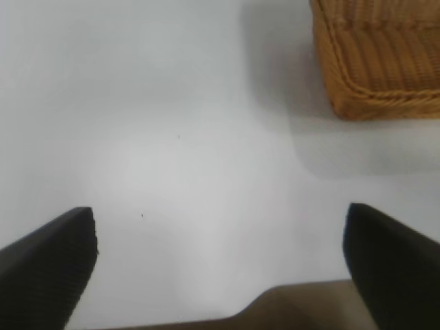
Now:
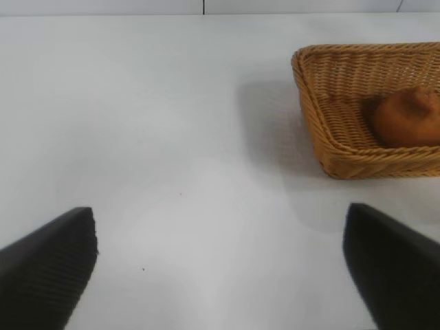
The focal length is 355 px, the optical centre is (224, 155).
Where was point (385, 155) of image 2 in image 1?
[405, 98]
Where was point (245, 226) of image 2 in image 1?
[248, 171]
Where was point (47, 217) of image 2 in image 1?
[38, 159]
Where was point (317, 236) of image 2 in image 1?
[322, 182]
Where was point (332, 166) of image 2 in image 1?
[344, 108]
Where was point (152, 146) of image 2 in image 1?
[147, 79]
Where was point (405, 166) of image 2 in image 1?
[425, 110]
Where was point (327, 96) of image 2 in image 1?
[344, 21]
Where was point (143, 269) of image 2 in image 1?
[142, 214]
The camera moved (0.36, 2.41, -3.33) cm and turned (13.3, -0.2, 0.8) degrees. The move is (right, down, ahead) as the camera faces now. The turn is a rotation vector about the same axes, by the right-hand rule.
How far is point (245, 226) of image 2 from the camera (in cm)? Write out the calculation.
In image 1: (248, 171)
Lens distortion: small
Corrected for the turn = (248, 171) rotated by (-13.3, 0.2, -0.8) degrees = (251, 256)
Disparity in y = 256 − 226 = 30 px
Pixels from centre = 256 − 155 = 101 px
Depth = (focal length × move down − pixels from centre × move ahead) / disparity = (355 × 2.41 − 101 × (-3.33)) / 30 = (855.55 − (-336.33)) / 30 = 1191.88 / 30 = 39.7 cm
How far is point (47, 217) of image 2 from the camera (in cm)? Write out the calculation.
In image 1: (38, 159)
Lens distortion: small
Corrected for the turn = (38, 159) rotated by (-13.3, 0.2, -0.8) degrees = (34, 246)
Disparity in y = 246 − 217 = 29 px
Pixels from centre = 246 − 155 = 91 px
Depth = (focal length × move down − pixels from centre × move ahead) / disparity = (355 × 2.41 − 91 × (-3.33)) / 29 = (855.55 − (-303.03)) / 29 = 1158.58 / 29 = 40.0 cm
